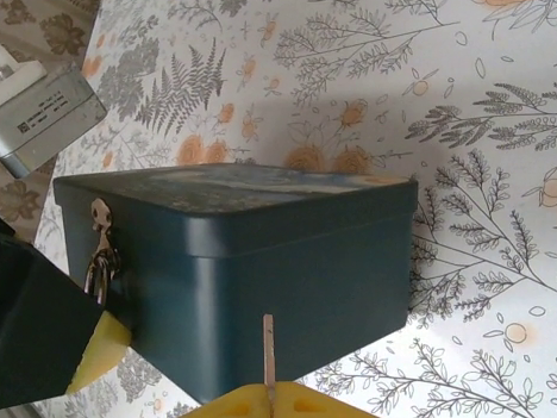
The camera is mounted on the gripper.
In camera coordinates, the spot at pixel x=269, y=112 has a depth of 374 millimeters.
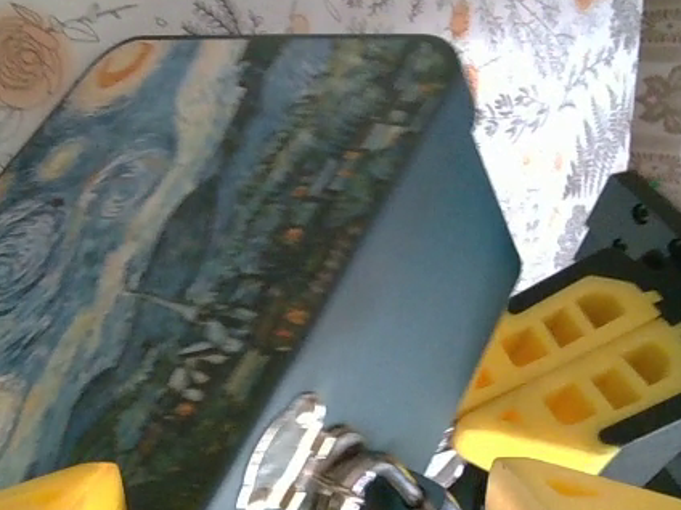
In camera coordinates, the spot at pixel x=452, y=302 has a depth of 144 millimeters.
